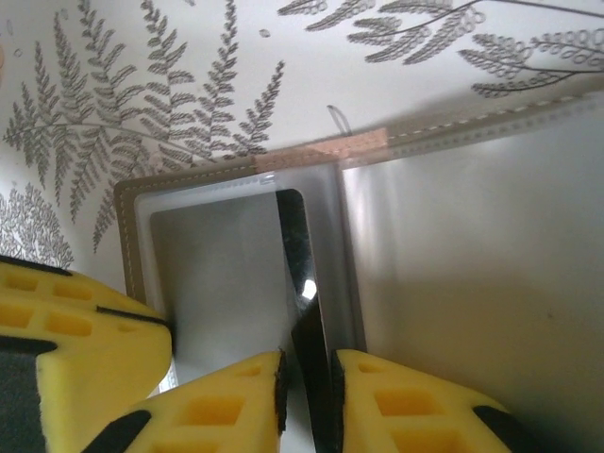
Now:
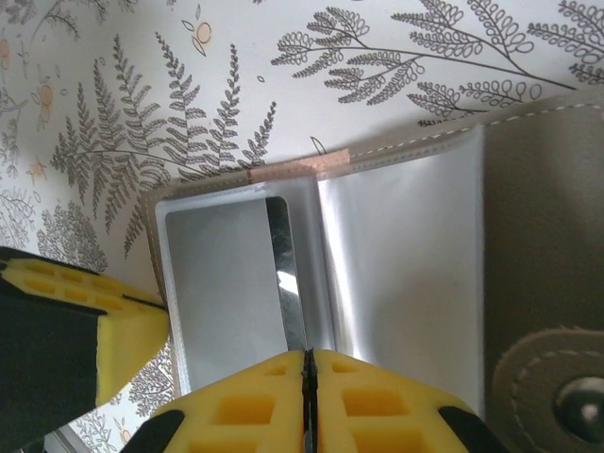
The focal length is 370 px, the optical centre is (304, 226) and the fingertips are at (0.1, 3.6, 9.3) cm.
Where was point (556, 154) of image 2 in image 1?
out of view
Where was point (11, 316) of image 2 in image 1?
out of view
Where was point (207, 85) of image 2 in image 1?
[195, 42]
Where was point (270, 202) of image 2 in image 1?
[281, 196]
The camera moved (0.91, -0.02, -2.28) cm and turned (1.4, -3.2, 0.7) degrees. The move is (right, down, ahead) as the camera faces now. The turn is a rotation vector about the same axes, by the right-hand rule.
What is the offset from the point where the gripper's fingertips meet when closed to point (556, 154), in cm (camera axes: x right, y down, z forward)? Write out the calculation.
Same point in image 1: out of view, so can't triangulate
Depth: about 8.4 cm
Right of the camera = (x - centre x) * depth / focal length = (556 - 304) * 8.4 / 370 = 5.7 cm
Down from the camera = (y - centre y) * depth / focal length = (154 - 226) * 8.4 / 370 = -1.6 cm
From the fingertips = (right, down, depth) - fingertips = (5.7, -1.6, 8.4) - (0.1, 3.6, 9.3) = (5.6, -5.2, -0.9) cm
Between the fingers? no
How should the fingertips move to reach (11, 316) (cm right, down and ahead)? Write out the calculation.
Same point in image 1: out of view, so can't triangulate
Depth: about 11.0 cm
Right of the camera: about -8.9 cm
Down from the camera: about 2.7 cm
From the fingertips = (right, down, depth) - fingertips = (-8.9, 2.7, 11.0) - (0.1, 3.6, 9.3) = (-9.0, -0.9, 1.7) cm
Between the fingers? no
